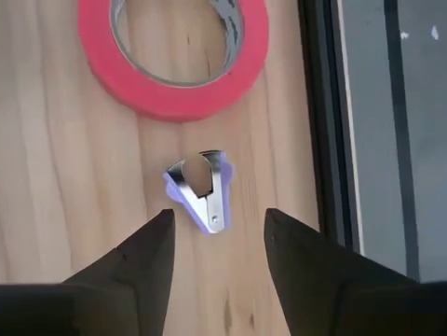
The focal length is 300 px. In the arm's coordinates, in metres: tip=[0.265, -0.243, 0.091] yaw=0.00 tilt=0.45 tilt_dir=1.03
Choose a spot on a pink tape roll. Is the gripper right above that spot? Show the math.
Pink tape roll: at (176, 52)
Going straight down, the gripper lands at: (176, 201)
Error right in the image ≈ 0.002 m
Error up in the image ≈ 0.105 m
Image right, in the arm's axes = (cos(yaw), sin(yaw)) = (cos(0.00), sin(0.00)) = (1.000, 0.000)
Image up, in the arm's axes = (-sin(yaw), cos(yaw)) = (0.000, 1.000)
Move = error right × image right + error up × image up = 0.002 × (1.000, 0.000) + 0.105 × (0.000, 1.000) = (0.002, 0.105) m
Goal = tip + move = (0.265, -0.243) + (0.002, 0.105) = (0.267, -0.138) m
Distance to move = √(0.002² + 0.105²) = 0.105 m
Lined up (within 0.02 m)? 0.105 ≥ 0.02, so no
